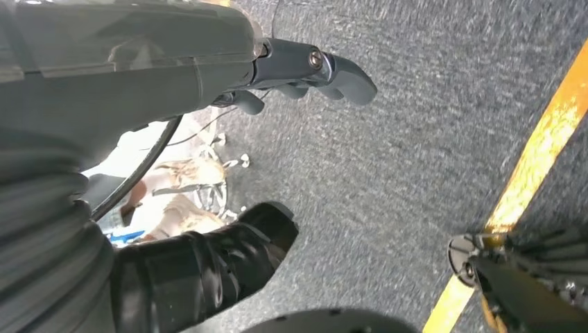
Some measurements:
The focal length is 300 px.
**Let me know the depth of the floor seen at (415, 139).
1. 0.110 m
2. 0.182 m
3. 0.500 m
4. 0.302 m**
4

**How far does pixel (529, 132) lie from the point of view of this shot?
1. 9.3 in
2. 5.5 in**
1

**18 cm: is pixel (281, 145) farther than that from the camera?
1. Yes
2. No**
1

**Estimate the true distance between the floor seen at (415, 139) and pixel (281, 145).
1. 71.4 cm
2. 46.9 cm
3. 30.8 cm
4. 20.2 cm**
4

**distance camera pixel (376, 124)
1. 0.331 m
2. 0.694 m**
1

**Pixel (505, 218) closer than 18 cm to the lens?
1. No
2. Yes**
1

